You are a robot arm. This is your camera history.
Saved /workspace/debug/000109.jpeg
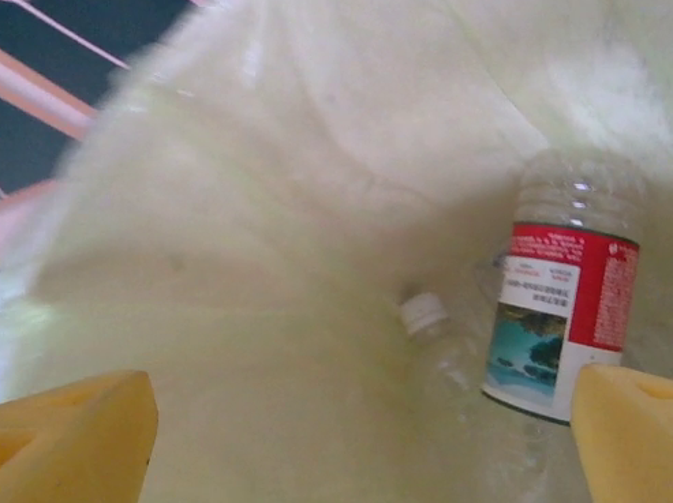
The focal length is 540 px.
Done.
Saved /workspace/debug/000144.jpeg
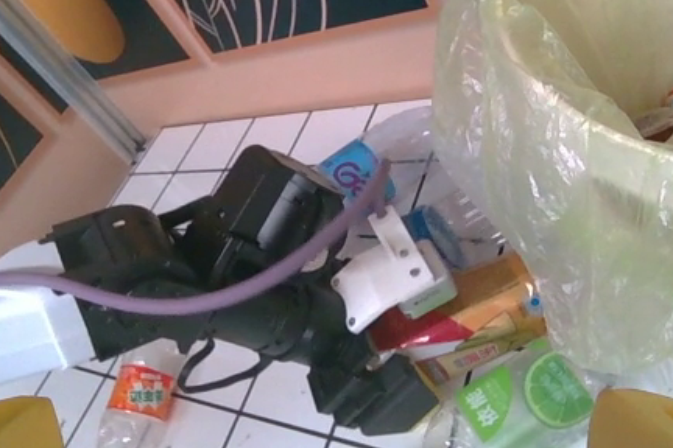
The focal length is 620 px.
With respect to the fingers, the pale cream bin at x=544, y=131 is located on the right.
